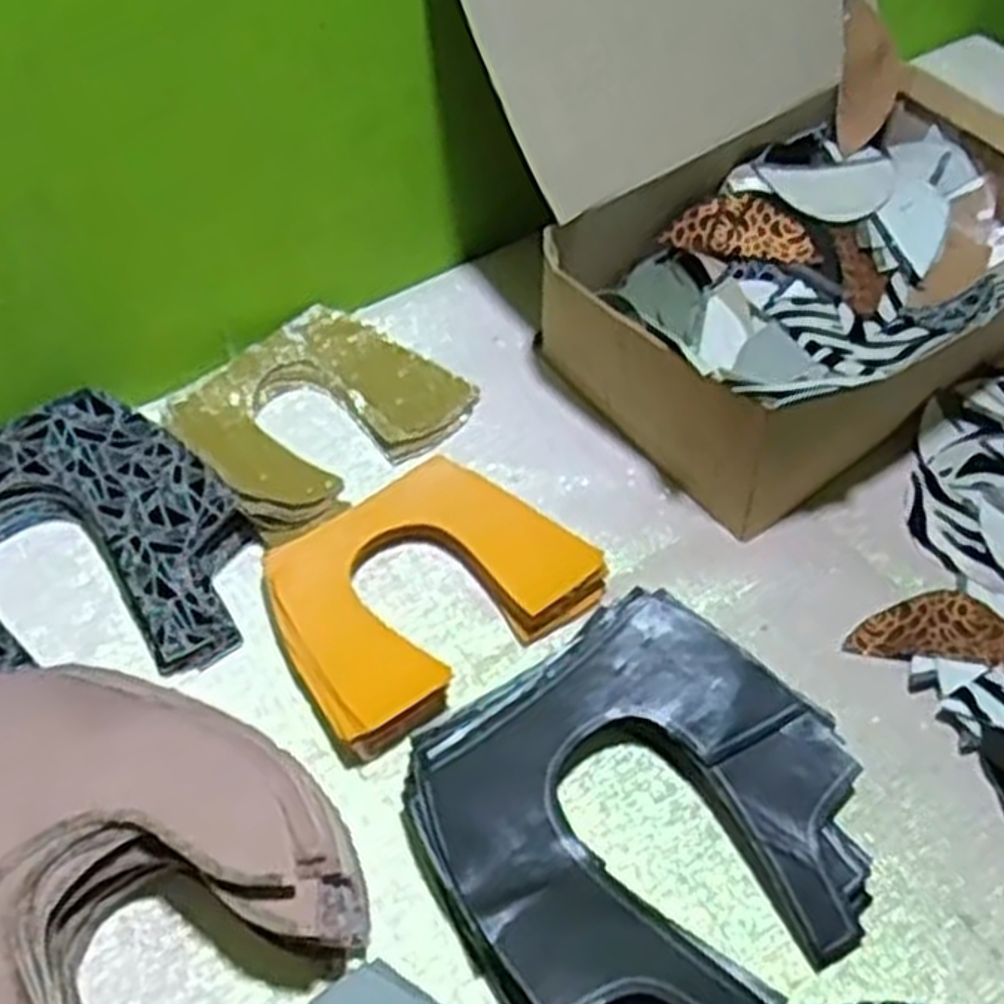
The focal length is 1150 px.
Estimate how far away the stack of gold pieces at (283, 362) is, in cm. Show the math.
Endpoints: (239, 510), (449, 370)
Actual size ≈ 15.3 cm
Apparent size = √((449 - 239)² + (510 - 370)²) = 252 px
Depth = focal length × actual size / apparent size = 1150 × 15.3 / 252 = 69.8 cm
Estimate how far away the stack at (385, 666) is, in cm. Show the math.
Endpoints: (329, 736), (600, 549)
Actual size ≈ 17.6 cm
Apparent size = √((600 - 329)² + (736 - 549)²) = 329 px
Depth = focal length × actual size / apparent size = 1150 × 17.6 / 329 = 61.5 cm
